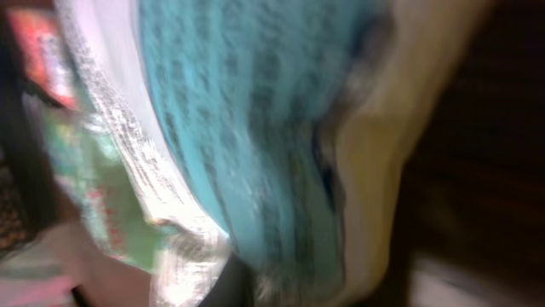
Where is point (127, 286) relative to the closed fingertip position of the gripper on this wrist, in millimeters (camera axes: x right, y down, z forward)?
(-158, 113, 209)

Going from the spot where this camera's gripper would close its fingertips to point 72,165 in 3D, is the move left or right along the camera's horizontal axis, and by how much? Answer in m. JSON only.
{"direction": "left", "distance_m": 0.141}

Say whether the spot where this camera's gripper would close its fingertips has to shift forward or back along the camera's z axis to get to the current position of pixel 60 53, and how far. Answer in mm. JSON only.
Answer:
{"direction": "forward", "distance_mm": 66}

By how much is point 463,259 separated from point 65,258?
0.678 meters

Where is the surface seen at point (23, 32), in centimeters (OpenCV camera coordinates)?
(-15.9, -7.7, 17.7)

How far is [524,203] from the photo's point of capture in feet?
0.201

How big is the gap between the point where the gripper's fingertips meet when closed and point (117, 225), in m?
0.091

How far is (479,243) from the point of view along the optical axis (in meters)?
0.069

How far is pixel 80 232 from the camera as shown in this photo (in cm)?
38.0

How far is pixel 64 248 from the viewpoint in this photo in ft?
1.709

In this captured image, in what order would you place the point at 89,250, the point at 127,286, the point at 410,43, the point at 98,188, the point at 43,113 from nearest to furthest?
the point at 410,43, the point at 98,188, the point at 43,113, the point at 127,286, the point at 89,250

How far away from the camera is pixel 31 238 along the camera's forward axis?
437mm

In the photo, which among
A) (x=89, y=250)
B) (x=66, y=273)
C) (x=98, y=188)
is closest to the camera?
(x=98, y=188)

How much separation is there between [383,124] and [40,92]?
0.236m

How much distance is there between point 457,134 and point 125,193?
142mm

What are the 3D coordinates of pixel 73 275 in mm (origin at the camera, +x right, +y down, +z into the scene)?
(-387, 241, 539)

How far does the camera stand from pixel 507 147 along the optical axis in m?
0.060

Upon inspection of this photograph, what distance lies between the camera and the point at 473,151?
64 millimetres

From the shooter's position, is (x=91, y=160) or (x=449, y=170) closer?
(x=449, y=170)

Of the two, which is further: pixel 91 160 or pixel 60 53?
pixel 60 53

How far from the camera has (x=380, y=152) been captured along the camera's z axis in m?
0.073

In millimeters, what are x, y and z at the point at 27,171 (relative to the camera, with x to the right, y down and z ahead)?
(-350, 28, 395)

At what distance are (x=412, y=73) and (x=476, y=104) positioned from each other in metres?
0.015

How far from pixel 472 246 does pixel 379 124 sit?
0.130ft

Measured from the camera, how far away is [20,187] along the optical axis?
0.395m

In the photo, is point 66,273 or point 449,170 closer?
point 449,170
